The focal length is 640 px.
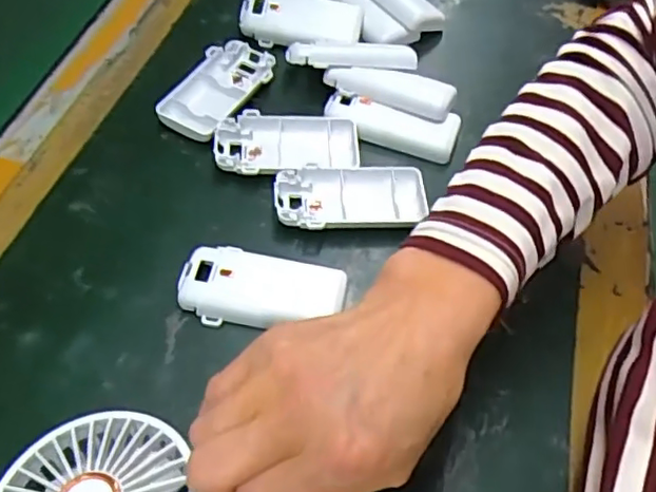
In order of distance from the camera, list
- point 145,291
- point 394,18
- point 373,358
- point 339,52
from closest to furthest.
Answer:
point 373,358 → point 145,291 → point 339,52 → point 394,18

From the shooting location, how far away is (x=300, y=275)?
0.372 m

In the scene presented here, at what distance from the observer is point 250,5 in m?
0.513

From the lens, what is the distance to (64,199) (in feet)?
1.326

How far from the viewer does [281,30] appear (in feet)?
1.673

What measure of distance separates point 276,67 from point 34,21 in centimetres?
119.3

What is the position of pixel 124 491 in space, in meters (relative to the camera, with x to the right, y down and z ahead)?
(-0.082, 0.099, 0.261)

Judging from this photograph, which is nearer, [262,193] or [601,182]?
[601,182]

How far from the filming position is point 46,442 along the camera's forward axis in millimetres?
281

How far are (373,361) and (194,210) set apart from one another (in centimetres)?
21.2

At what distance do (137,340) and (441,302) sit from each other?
181 mm

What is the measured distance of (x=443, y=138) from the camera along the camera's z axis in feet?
1.466

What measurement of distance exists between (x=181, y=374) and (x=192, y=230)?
98mm

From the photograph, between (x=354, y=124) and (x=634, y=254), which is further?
(x=354, y=124)

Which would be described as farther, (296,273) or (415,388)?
(296,273)

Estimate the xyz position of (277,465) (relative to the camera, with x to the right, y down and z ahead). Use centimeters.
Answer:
(-1.7, 7.6, 22.4)

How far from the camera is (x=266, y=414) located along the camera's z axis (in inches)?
9.09

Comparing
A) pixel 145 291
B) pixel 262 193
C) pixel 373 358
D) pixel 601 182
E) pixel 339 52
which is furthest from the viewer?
pixel 339 52

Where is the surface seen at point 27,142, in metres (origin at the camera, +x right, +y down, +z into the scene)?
(-0.202, -0.070, 0.433)

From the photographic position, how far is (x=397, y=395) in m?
0.237

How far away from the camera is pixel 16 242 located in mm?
387

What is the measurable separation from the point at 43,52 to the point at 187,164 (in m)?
1.261

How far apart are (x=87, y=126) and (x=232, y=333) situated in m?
0.192
